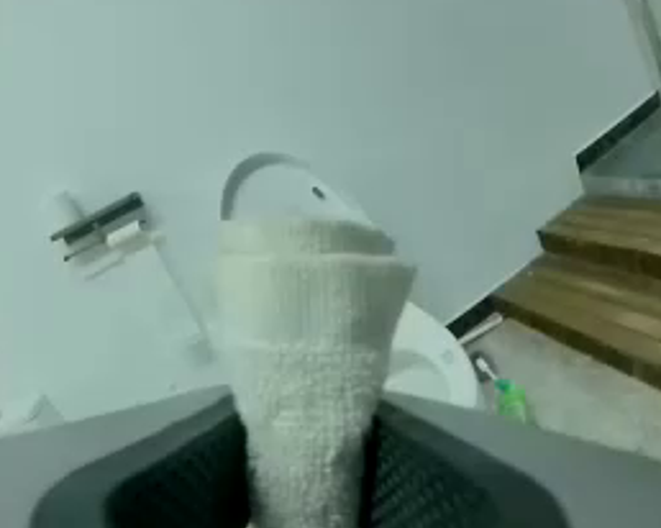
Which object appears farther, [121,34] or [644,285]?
[644,285]

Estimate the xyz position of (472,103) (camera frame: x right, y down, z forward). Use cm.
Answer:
(55.5, -60.0, 136.8)

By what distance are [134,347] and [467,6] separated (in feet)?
5.786

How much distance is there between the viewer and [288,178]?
1.094 metres

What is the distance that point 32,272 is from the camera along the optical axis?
1.062 metres

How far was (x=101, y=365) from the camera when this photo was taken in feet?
3.902

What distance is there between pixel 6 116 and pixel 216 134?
27.49 inches

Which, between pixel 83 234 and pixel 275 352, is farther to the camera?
pixel 83 234

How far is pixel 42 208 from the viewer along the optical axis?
3.379ft

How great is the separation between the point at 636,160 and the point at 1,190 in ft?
8.112

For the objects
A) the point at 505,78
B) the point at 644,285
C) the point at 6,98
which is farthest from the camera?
the point at 505,78

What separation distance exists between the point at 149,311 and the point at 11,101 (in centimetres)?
81.6

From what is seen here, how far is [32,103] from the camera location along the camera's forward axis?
0.948 metres

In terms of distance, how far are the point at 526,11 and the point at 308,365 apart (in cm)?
188.3

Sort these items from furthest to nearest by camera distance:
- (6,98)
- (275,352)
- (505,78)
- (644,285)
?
(505,78) > (644,285) > (6,98) > (275,352)

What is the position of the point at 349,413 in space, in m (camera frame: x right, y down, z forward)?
(0.005, 0.035, 0.091)

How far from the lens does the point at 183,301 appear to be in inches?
46.09

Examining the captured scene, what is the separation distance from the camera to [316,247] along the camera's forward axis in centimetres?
9.5

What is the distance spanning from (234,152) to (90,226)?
1.634ft

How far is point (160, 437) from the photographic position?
0.077 m

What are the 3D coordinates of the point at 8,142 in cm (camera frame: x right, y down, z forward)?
(-101.5, -35.6, 95.3)

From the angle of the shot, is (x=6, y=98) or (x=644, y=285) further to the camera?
(x=644, y=285)

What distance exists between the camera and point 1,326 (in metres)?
1.064
